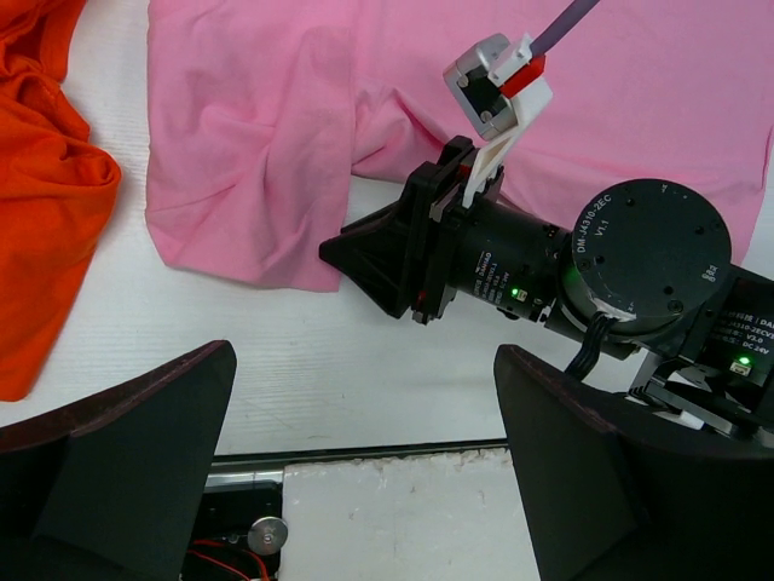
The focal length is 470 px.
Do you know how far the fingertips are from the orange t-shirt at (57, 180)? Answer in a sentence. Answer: From the end effector fingertips to the orange t-shirt at (57, 180) it is 225 mm.
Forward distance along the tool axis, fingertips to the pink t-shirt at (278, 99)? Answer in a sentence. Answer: In the pointing direction, the distance still to close between the jaws and the pink t-shirt at (278, 99) is 236 mm.
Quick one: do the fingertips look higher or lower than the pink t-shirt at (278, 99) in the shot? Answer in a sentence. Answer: In the shot, the fingertips appear lower than the pink t-shirt at (278, 99).
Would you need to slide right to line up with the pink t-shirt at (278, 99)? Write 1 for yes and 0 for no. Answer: 0
